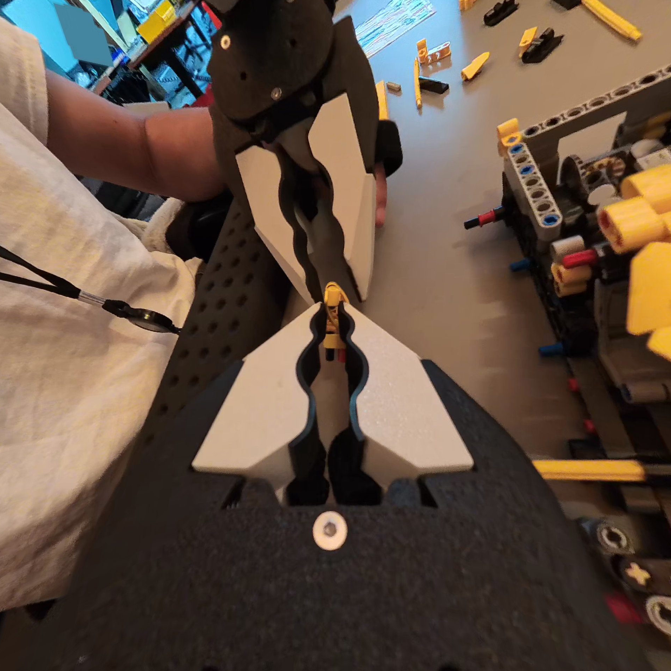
So how far away from us is pixel (402, 0) in this picture? Answer in mm. Format: JSON
Answer:
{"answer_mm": 371}
So how far away from us is pixel (501, 387) in this picture? Answer in mm. Format: JSON
Answer:
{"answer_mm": 131}
So how far away from us is pixel (327, 32) in this picture? Answer in mm. Format: JSON
Answer:
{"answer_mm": 135}
So how far away from us is pixel (534, 134) in this picture? Answer in mm. Format: JSON
Answer:
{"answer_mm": 132}
So how far away from us is pixel (253, 462) in this picture? Answer in mm. Format: JSON
Answer:
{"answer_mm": 65}
So how far away from us is pixel (233, 344) in this picture? Answer in mm. Format: JSON
Answer:
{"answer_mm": 202}
